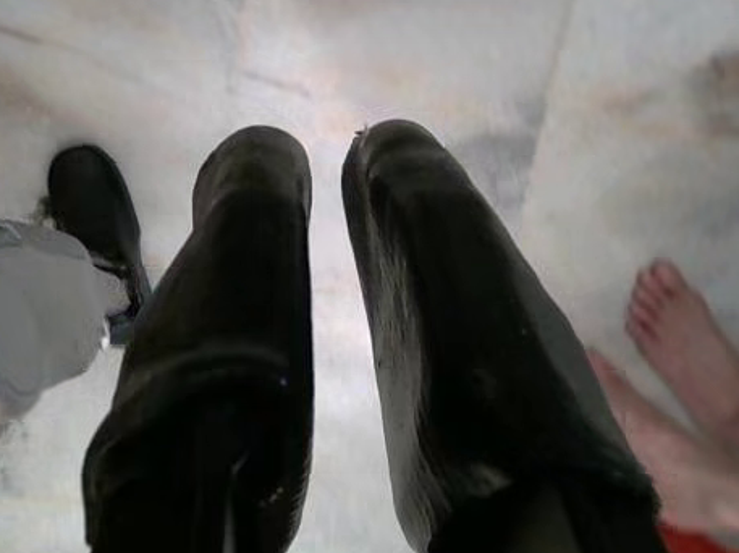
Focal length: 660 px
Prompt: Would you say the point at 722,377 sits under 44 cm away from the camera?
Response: no

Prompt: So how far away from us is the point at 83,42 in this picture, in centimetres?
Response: approximately 56.6 cm

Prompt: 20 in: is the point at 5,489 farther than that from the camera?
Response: yes

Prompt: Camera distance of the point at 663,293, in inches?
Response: approximately 29.7 in

